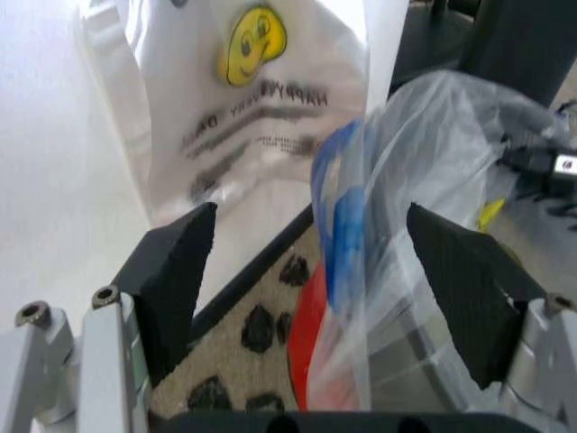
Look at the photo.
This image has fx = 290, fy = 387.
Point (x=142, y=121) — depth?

About 27.2 centimeters from the camera.

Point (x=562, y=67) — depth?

About 65.1 centimeters from the camera.

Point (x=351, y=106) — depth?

About 38.7 centimeters from the camera.

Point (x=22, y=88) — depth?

About 21.5 centimeters from the camera.

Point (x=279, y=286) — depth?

About 60.4 centimeters from the camera.

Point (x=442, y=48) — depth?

About 118.9 centimeters from the camera.

